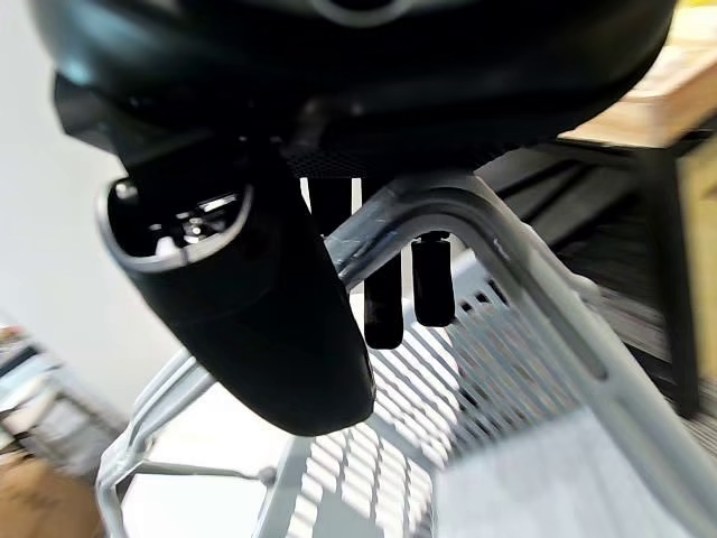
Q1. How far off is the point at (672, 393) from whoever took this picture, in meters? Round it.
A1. Estimated at 0.64 m.

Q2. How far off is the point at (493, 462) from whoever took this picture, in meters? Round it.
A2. Estimated at 0.33 m.

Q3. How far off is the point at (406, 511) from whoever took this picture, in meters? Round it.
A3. Estimated at 0.33 m.

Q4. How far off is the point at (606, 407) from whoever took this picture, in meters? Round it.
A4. Estimated at 0.09 m.

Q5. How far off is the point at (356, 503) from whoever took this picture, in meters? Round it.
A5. Estimated at 0.32 m.

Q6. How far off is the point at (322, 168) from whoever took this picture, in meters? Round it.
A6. Estimated at 0.07 m.

